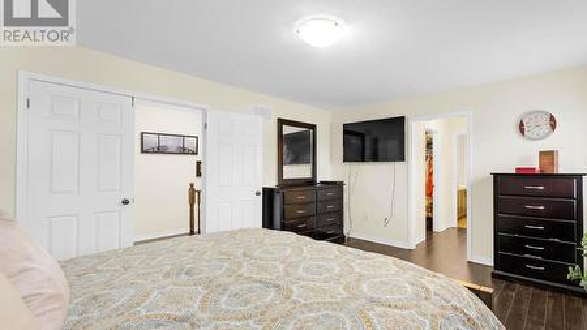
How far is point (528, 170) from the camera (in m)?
3.121
